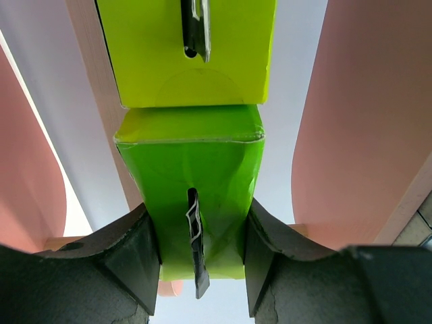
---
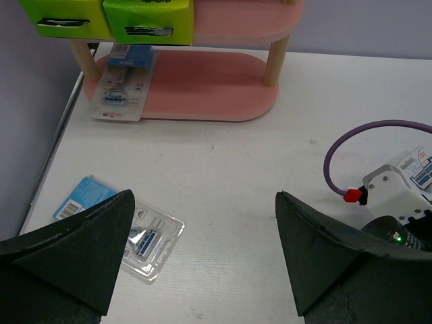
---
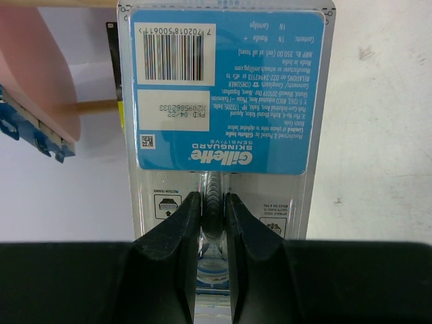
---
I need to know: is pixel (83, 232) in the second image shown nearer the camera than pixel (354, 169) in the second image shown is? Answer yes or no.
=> yes
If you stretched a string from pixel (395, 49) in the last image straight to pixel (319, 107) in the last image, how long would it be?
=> about 0.175 m
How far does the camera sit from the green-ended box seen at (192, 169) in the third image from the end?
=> about 0.092 m
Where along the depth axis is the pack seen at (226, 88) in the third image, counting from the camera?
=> about 0.117 m
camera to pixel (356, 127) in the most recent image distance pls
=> about 0.288 m
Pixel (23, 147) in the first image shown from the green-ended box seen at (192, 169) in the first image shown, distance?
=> about 0.285 m
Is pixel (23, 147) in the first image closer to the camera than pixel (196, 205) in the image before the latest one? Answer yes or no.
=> yes
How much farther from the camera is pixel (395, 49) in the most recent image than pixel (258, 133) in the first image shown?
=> 0.146 m
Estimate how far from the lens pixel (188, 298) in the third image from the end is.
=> about 0.699 m
